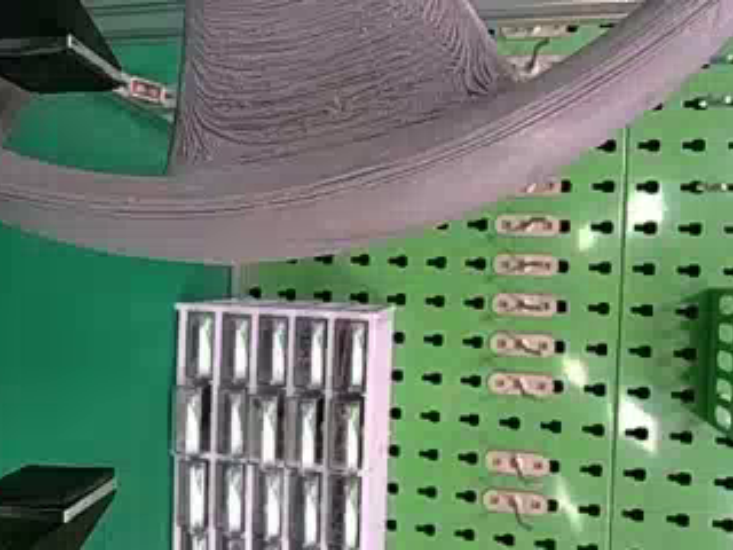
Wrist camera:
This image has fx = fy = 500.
Does the camera see the spot at pixel (301, 266) from a shorter distance than the spot at pixel (168, 503)?
no
Estimate the camera's range to the green holder at (724, 360).
548 mm
Please report the distance between the lens and the spot at pixel (259, 390).
518 mm
Depth reading at the spot at pixel (658, 507)?
592 mm
Would you say the spot at pixel (195, 486) lies more than 1300 mm from where the camera is?
no
depth of the spot at pixel (230, 489)
518 mm
I'm checking: the spot at pixel (259, 525) further than 850 mm from the camera?
no
